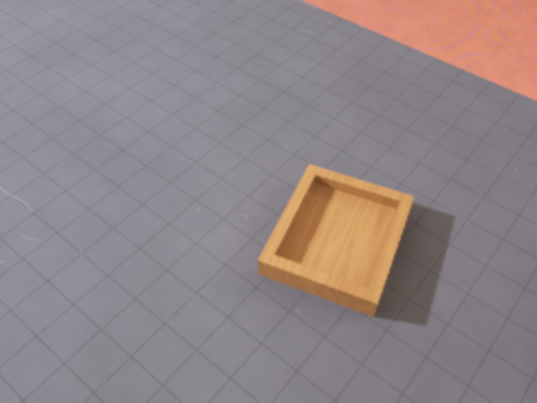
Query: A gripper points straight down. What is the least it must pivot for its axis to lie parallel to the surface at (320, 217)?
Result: approximately 90 degrees
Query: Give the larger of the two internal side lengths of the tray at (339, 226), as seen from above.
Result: approximately 6 centimetres
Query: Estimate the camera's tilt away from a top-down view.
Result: approximately 39 degrees
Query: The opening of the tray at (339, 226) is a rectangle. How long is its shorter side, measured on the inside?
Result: approximately 5 centimetres
